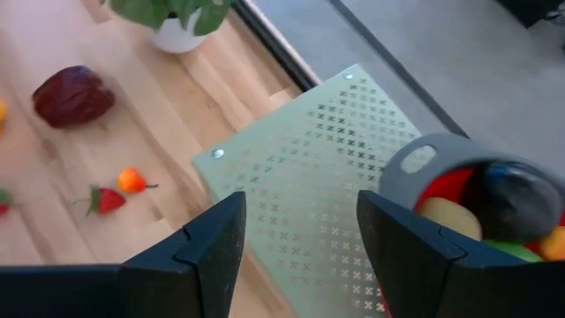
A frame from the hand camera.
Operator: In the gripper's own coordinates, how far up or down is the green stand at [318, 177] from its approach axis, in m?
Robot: Down 0.058 m
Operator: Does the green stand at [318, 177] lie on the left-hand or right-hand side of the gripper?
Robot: Right
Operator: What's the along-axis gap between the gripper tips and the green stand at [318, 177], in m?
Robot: 0.153 m
